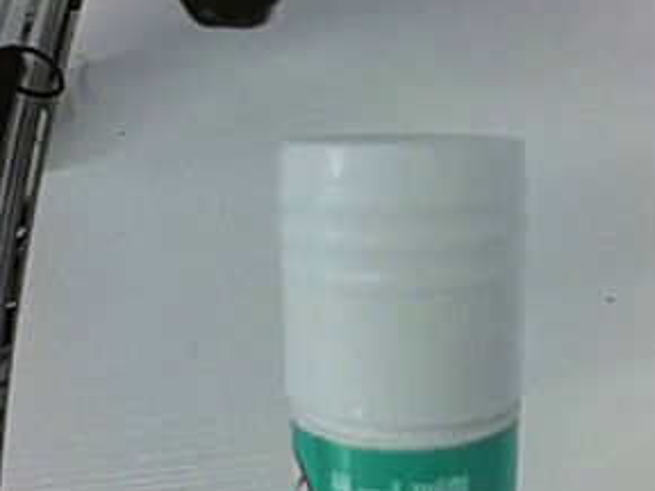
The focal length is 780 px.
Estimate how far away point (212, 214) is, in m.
0.446
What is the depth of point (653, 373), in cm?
37.8
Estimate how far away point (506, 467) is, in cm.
6.2
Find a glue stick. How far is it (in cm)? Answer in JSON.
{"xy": [399, 389], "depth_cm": 5.6}
